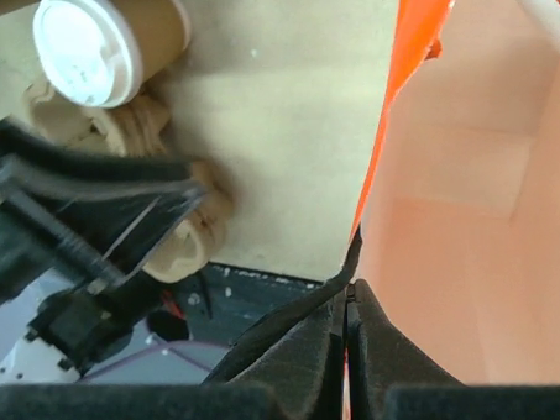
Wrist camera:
The distance between the camera and the point at (104, 9) comes out to 40.2 centimetres.
The point at (402, 357) has a depth from the camera of 8.6 centimetres.
The Euclidean distance from the point at (328, 239) to the point at (320, 330) measures 41.8 centimetres.
Between the point at (328, 239) and the point at (152, 336), the one more in the foreground is the point at (328, 239).
The point at (343, 183) sits 47.8 centimetres from the camera.
In this image, the depth of the point at (218, 282) is roughly 63.8 centimetres.
